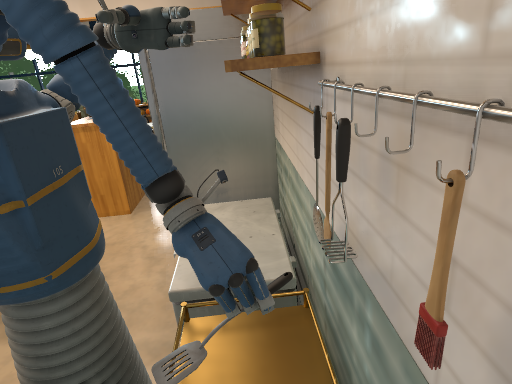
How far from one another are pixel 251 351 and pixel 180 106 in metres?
1.59

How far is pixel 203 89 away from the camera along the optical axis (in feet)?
6.84

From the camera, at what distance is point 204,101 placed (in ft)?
6.92

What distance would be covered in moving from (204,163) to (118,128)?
168.6cm

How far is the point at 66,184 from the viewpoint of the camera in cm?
104.7

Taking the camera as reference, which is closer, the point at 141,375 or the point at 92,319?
the point at 92,319

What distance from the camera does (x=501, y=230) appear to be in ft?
1.03

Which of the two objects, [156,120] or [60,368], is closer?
[60,368]

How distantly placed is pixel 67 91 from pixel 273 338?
1.13m

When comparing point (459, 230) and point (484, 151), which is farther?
point (459, 230)

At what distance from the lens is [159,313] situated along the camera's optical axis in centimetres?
246.3

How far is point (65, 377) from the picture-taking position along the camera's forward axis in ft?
3.56

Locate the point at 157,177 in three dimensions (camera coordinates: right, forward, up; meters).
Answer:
(-0.192, 0.640, 0.028)

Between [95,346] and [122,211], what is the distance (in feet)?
11.12

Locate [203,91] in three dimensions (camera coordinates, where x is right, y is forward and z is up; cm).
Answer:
(-33.3, 208.8, 63.8)

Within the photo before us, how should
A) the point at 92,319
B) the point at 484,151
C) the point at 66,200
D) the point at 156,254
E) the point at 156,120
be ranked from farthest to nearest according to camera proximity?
1. the point at 156,254
2. the point at 156,120
3. the point at 92,319
4. the point at 66,200
5. the point at 484,151

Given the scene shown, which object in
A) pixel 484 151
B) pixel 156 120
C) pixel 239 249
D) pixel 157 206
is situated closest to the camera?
pixel 484 151

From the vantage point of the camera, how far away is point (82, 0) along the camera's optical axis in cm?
400.5

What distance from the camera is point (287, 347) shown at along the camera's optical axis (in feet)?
3.26

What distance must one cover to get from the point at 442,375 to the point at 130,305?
254.8 centimetres

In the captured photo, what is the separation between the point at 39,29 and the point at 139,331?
2.25m

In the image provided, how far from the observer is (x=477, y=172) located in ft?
1.11

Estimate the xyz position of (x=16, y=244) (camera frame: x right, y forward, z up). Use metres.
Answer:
(-0.622, 0.855, -0.136)
